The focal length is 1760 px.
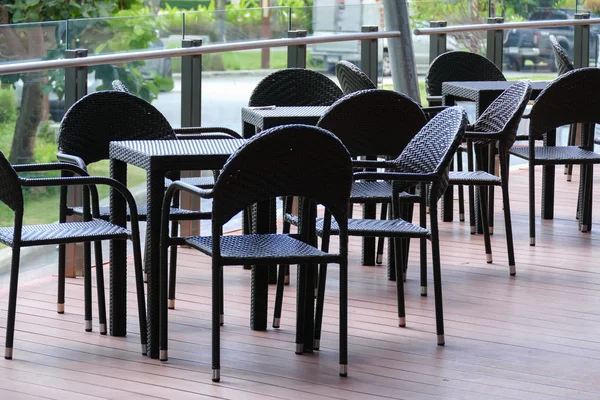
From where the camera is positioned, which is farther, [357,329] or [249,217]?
[249,217]

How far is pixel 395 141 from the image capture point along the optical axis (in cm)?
717

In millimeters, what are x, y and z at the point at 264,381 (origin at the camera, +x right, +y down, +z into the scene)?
(-111, 569, 5506)

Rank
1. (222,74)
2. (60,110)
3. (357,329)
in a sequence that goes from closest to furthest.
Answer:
(357,329)
(60,110)
(222,74)

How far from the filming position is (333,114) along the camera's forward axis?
7021 mm

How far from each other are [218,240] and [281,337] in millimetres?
955

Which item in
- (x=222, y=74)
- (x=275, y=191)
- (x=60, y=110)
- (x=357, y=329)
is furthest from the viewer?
(x=222, y=74)

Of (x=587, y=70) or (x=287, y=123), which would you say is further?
(x=587, y=70)

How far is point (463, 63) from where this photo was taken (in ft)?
33.2

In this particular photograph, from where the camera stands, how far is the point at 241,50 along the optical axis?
30.1 ft

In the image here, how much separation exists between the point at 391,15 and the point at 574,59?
280 cm

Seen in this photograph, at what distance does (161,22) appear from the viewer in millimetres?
8856

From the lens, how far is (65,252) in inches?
271

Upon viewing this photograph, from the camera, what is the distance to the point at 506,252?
27.6 feet

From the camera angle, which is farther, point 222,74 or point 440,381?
point 222,74

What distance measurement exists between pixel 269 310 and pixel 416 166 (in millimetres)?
818

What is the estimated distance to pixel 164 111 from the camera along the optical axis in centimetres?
850

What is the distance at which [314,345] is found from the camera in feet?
19.7

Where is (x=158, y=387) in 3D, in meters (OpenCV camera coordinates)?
(-0.43, 0.58, 5.40)

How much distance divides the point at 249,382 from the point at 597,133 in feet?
26.2

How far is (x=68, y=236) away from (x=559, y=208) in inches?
187

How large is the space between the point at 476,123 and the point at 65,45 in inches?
78.8

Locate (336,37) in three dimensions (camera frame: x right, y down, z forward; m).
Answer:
(0.21, -0.93, 10.04)
